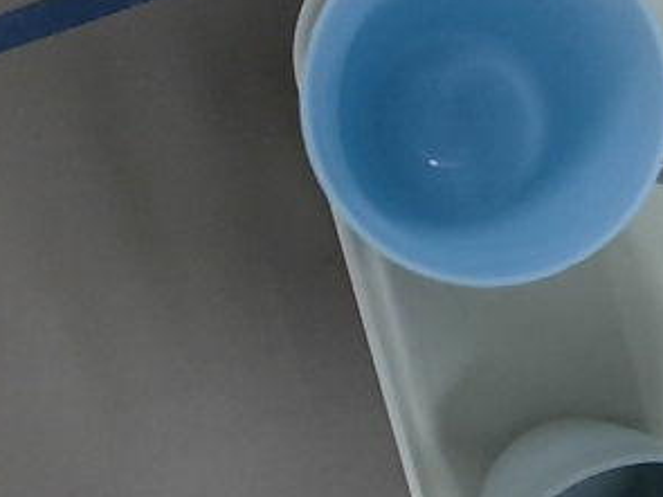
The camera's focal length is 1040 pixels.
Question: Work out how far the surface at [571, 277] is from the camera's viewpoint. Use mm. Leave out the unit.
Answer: 297

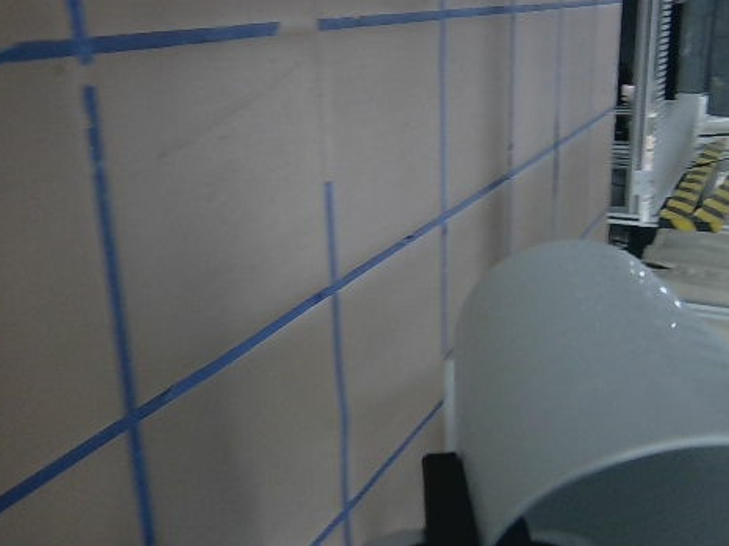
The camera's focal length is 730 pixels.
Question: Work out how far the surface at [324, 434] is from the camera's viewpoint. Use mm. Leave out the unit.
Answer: 713

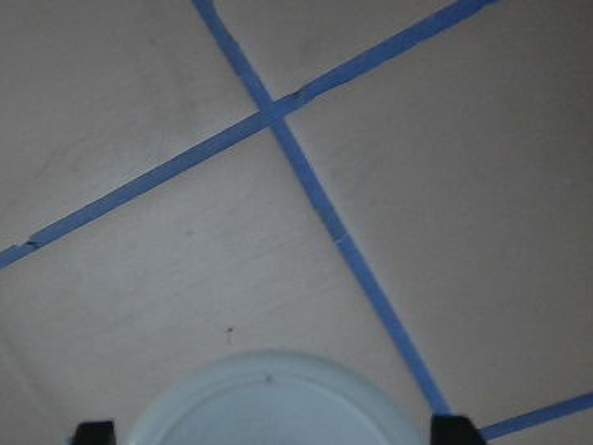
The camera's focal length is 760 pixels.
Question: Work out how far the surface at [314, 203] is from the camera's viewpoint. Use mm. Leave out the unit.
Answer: 441

